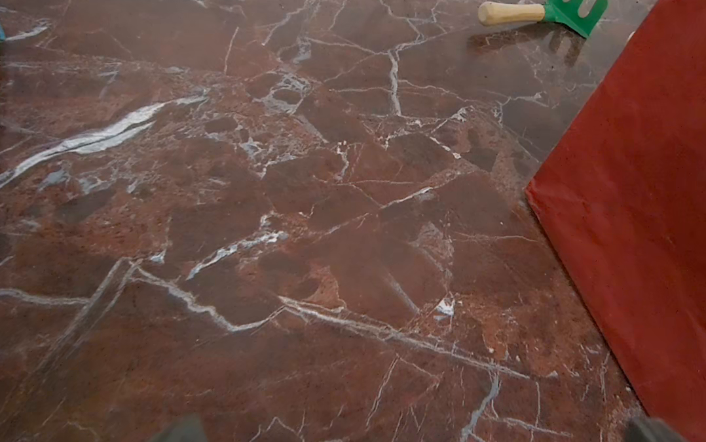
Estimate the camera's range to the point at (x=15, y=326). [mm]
219 mm
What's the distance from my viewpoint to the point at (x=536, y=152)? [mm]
340 mm
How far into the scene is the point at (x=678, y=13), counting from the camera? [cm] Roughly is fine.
18 cm
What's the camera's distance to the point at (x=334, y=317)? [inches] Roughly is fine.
9 in
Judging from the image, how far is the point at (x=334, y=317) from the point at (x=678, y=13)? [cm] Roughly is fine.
22 cm
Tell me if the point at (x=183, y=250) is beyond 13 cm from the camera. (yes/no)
yes
